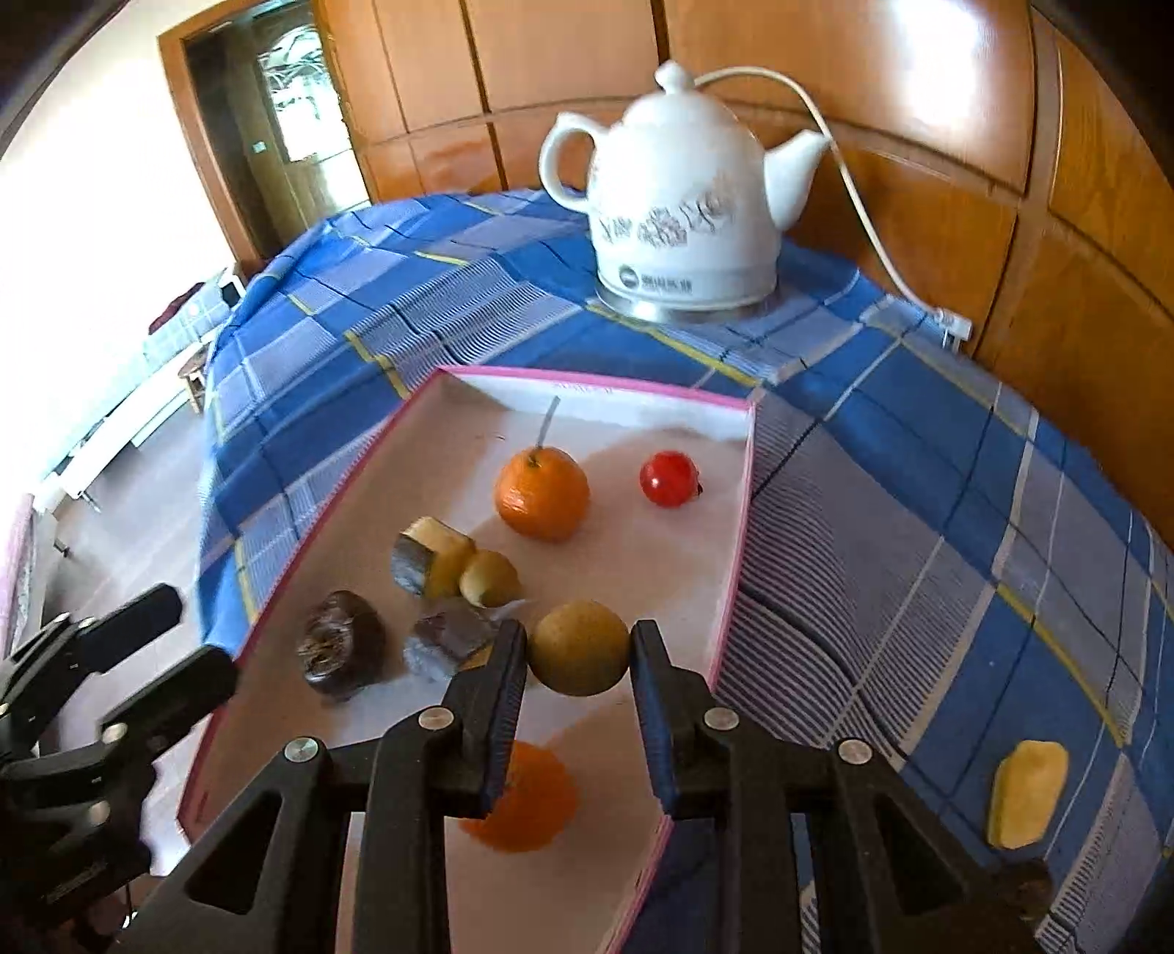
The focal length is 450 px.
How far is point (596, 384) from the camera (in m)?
0.228
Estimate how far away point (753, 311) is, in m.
0.300
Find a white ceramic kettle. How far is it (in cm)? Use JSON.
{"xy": [683, 213], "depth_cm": 23.6}
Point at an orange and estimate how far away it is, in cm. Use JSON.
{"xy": [522, 800], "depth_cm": 11.1}
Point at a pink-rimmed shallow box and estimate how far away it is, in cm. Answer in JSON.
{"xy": [738, 544], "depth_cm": 16.0}
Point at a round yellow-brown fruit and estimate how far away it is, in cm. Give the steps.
Location: (580, 650)
Edge pixels: (527, 648), (629, 648)
Span in the image = 629 - 527 = 102 px
True span ≈ 2.6 cm
Depth = focal length × true span / span in the image = 450 × 2.6 / 102 = 11.5 cm
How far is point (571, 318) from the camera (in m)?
0.323
